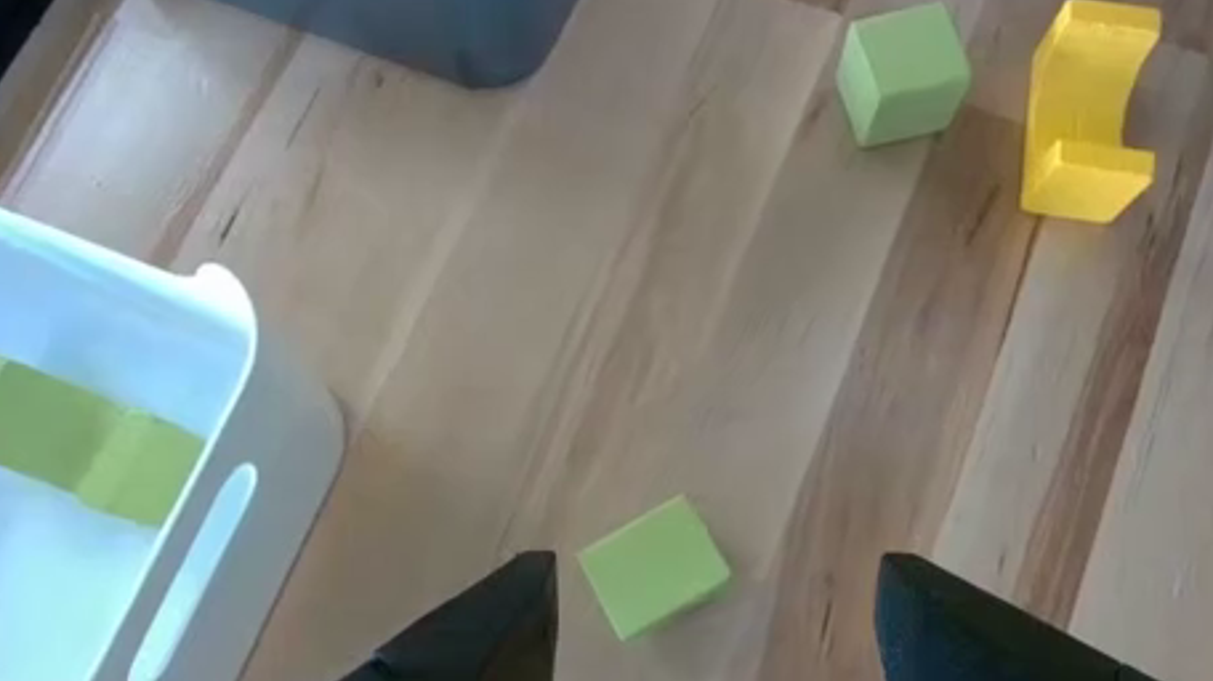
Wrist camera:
In image pixel coordinates, with x growing rightward, does the small light green cube block at pixel (655, 567) have a smaller x value than the yellow block at pixel (1086, 174)? Return JSON.
=> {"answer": "yes"}
Which of the small light green cube block at pixel (655, 567) or the yellow block at pixel (1086, 174) leaves more empty space between itself and the top of the image? Return JSON.
=> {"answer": "the small light green cube block"}
To slide the yellow block at pixel (1086, 174) away from the small light green cube block at pixel (655, 567), which way do I push it, left or right, from the camera's view? Return JSON.
=> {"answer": "right"}
Treating the image as a 2D array with row 0 at the bottom, is the small light green cube block at pixel (655, 567) in a higher-numbered row than the yellow block at pixel (1086, 174)? Return JSON.
=> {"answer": "no"}
